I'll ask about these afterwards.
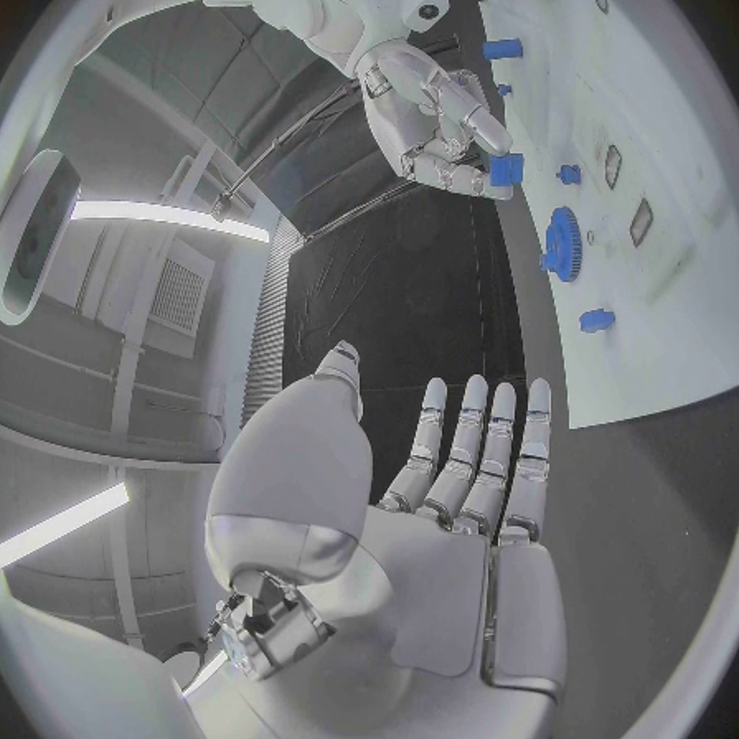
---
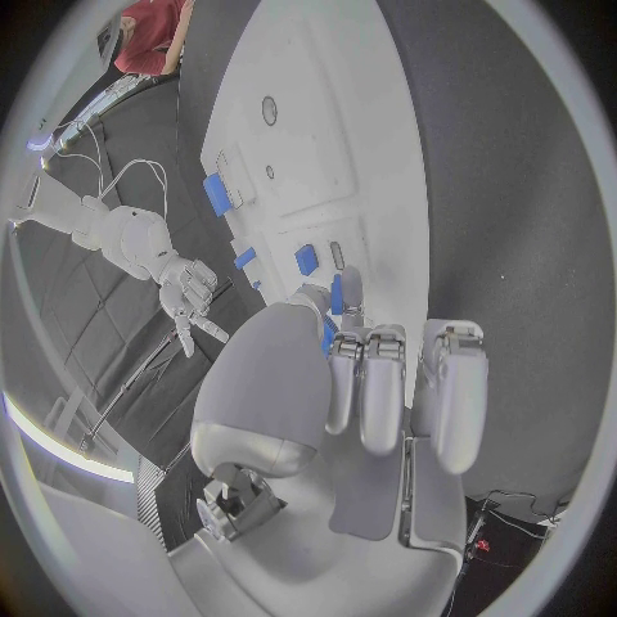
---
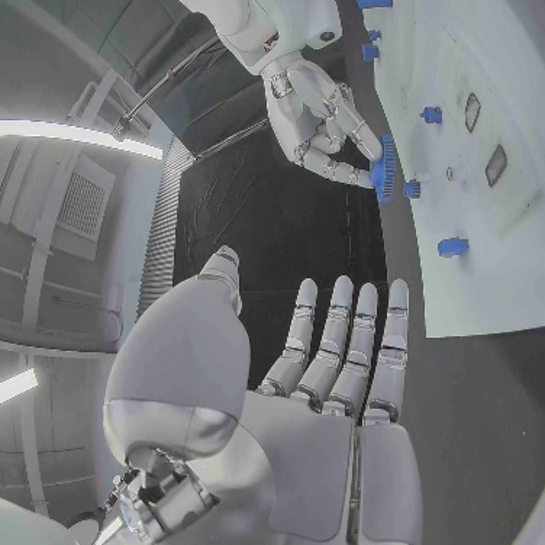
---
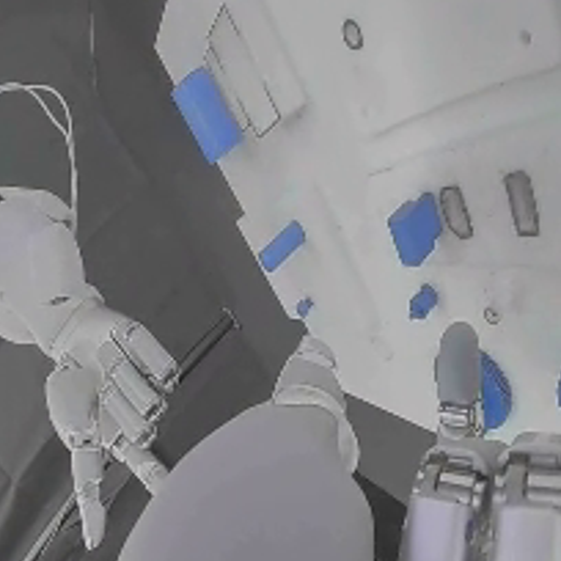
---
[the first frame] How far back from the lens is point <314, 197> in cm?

123.2 centimetres

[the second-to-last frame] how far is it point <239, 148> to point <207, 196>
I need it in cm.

33.6 centimetres

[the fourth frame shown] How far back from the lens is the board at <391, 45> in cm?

15.0 centimetres

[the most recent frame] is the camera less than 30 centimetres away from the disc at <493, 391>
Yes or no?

Yes

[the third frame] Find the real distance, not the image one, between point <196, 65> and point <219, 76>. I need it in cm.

14.9 centimetres

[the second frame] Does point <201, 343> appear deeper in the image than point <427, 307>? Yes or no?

Yes

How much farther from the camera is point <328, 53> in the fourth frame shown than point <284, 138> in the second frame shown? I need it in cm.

6.9 centimetres

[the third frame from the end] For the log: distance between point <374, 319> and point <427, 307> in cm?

6.0 centimetres

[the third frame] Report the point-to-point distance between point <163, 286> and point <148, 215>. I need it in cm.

82.3 centimetres

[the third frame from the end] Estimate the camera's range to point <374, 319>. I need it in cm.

17.3 centimetres

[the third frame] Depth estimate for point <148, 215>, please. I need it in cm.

180.1 centimetres

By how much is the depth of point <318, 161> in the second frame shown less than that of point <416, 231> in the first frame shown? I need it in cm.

82.6 centimetres

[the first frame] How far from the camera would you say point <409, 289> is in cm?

92.3 centimetres

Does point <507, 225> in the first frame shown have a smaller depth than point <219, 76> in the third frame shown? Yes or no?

Yes

